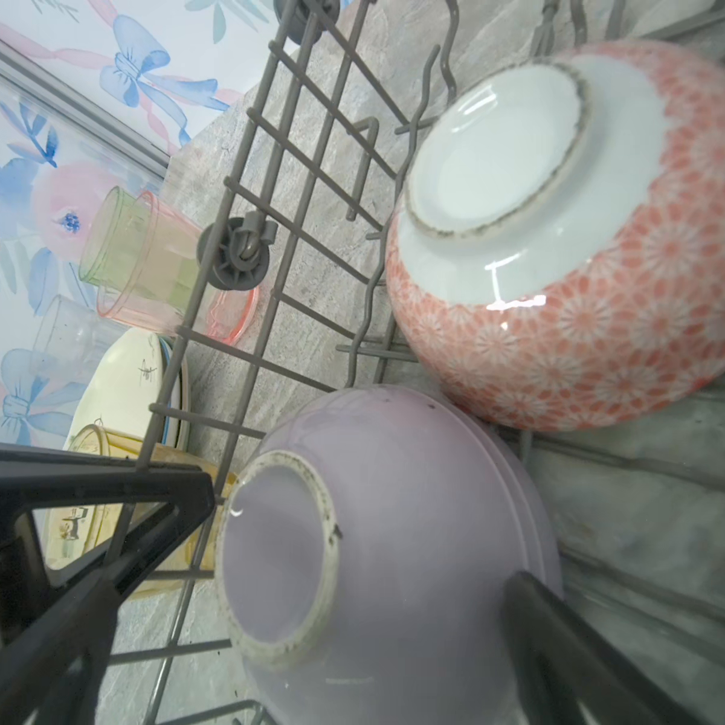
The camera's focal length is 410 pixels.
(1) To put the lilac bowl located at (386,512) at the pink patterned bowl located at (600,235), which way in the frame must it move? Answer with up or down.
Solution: up
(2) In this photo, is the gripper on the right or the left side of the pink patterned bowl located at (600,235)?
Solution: left
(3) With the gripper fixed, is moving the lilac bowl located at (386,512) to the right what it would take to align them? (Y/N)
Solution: N
